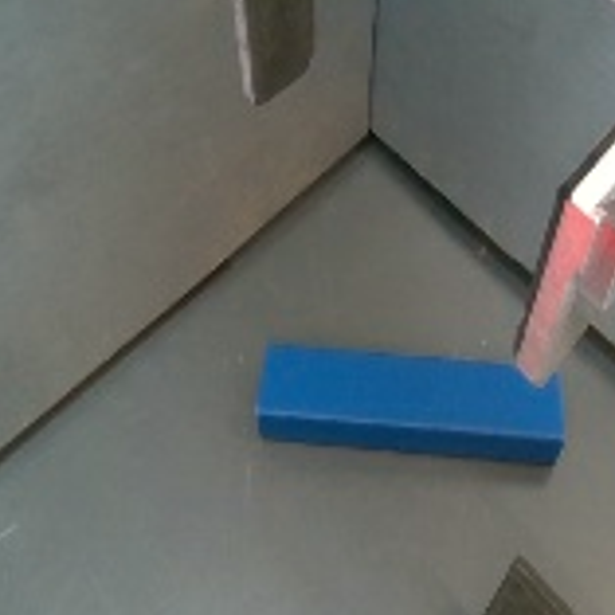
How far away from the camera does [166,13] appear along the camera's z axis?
34.2 cm

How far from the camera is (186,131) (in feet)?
1.149

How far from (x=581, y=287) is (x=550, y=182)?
0.803ft

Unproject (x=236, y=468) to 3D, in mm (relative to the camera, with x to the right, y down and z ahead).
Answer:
(-35, 60, 311)

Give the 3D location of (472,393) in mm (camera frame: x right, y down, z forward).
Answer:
(81, 32, 298)

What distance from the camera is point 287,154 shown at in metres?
0.380

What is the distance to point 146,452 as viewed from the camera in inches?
12.53

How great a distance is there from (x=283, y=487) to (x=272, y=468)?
0.010 m

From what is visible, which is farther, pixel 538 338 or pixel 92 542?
pixel 92 542

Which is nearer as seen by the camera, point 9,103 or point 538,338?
point 538,338

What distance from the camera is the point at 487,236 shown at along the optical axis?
1.218 ft

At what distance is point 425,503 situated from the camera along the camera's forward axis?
0.295 meters

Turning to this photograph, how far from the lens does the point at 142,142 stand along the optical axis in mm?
340

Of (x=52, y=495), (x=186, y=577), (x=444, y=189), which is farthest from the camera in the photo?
(x=444, y=189)

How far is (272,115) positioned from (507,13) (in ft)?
0.483

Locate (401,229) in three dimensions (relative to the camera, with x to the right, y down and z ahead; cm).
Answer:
(5.9, -3.6, 37.8)

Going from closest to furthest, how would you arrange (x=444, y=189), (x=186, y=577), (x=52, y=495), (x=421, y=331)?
(x=186, y=577)
(x=52, y=495)
(x=421, y=331)
(x=444, y=189)

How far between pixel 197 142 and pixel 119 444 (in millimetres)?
131

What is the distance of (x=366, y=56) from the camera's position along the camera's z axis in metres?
0.403

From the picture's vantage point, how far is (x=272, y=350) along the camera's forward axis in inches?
12.47

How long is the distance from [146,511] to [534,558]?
18.6 centimetres

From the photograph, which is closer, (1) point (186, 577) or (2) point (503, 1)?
(1) point (186, 577)

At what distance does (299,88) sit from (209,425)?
165mm
